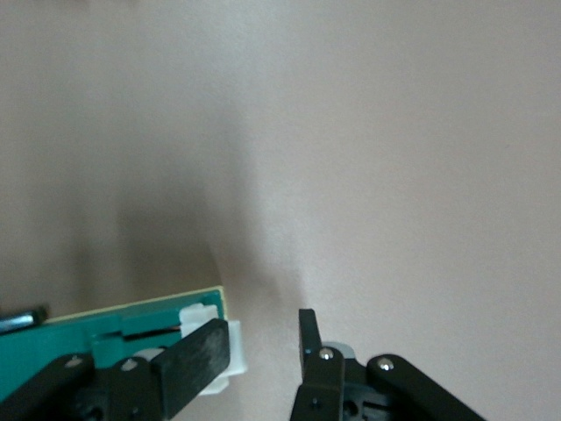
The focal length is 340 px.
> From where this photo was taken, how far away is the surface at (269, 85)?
226 millimetres
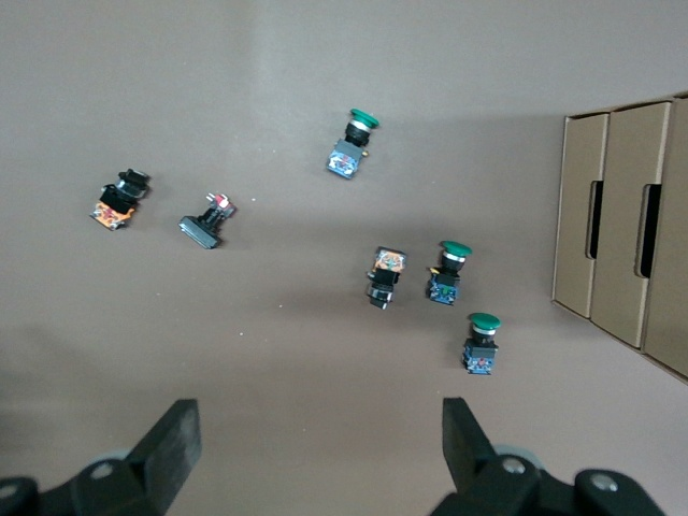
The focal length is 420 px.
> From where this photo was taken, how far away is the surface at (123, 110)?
502 millimetres
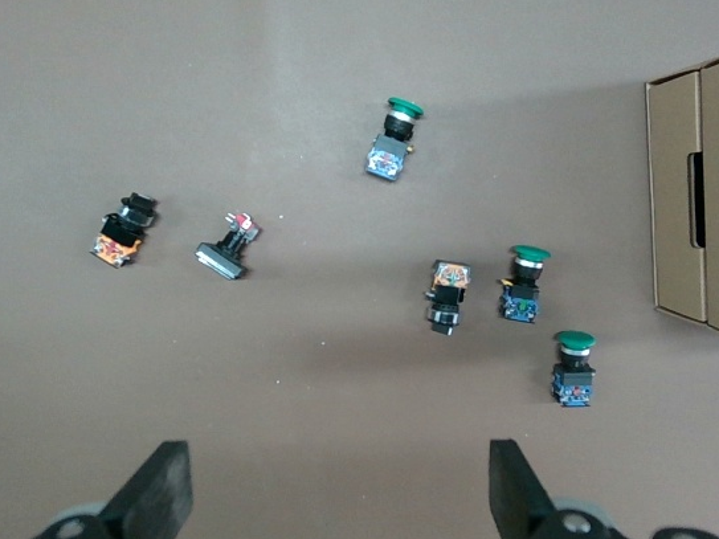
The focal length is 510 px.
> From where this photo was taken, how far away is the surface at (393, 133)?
512 millimetres
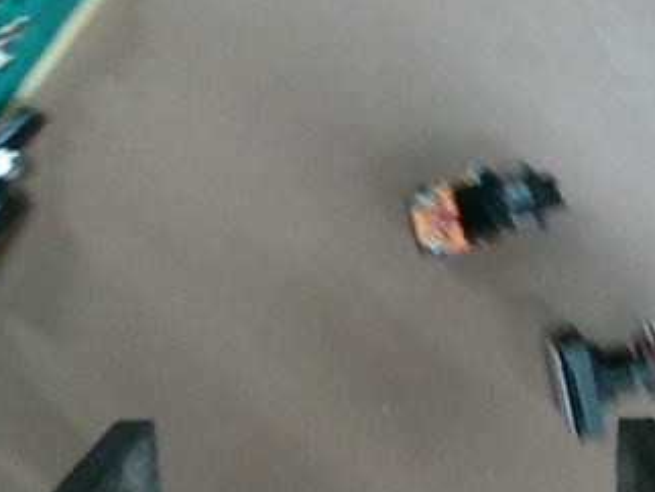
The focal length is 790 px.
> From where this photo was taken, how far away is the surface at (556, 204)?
398 millimetres
